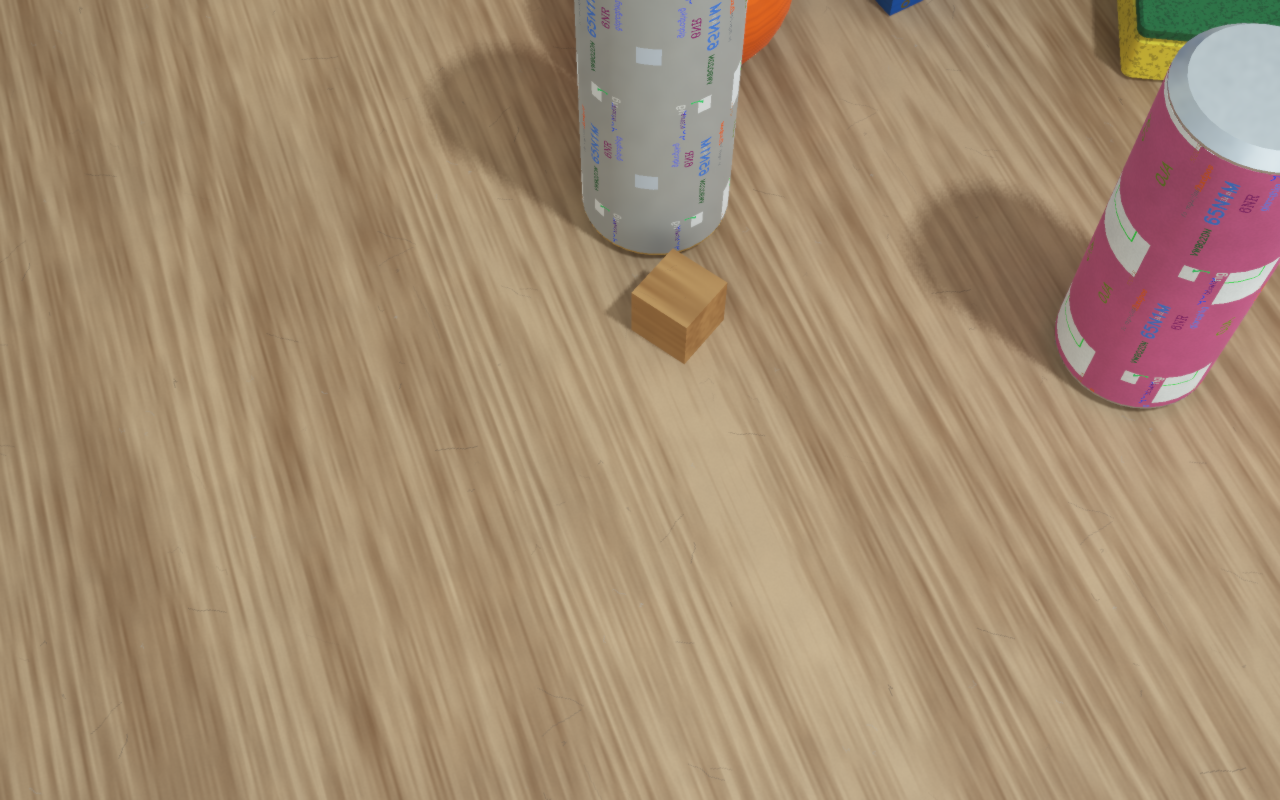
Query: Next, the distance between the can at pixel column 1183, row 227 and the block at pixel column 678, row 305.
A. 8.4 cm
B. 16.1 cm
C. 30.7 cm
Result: B
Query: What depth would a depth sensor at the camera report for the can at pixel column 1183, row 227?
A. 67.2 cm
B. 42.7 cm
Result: B
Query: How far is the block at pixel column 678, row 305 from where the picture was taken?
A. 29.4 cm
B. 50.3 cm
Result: B
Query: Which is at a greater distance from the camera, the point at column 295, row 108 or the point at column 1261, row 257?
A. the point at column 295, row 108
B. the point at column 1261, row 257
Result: A
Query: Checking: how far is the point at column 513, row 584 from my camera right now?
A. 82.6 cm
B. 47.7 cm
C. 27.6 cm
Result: B
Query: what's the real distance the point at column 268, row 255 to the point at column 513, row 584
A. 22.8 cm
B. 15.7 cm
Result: B
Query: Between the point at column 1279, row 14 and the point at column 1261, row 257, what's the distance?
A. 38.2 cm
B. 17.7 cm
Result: B
